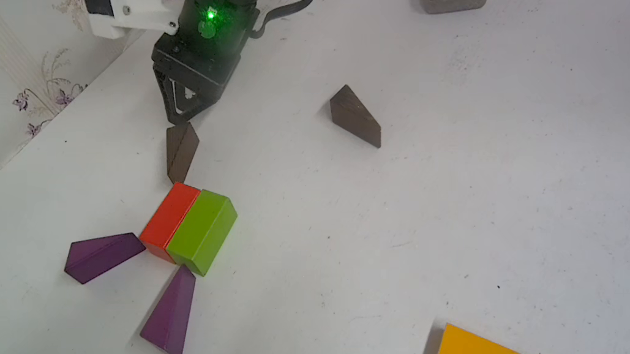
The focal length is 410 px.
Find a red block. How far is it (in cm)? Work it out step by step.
Position in the image: (161, 228)
Edges: (155, 254), (181, 182)
Size in the image = √((181 − 155)² + (254 − 182)²) = 77 px
True size ≈ 6.4 cm
Distance = focal length × true size ÷ size in the image = 410 × 6.4 ÷ 77 = 34.1 cm
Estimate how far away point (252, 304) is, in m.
0.328
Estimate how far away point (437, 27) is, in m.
0.469
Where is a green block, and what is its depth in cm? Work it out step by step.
Position in the image: (206, 225)
Edges: (184, 264), (224, 196)
Size in the image = √((224 − 184)² + (264 − 196)²) = 79 px
True size ≈ 6.3 cm
Distance = focal length × true size ÷ size in the image = 410 × 6.3 ÷ 79 = 32.7 cm
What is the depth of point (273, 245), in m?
0.354
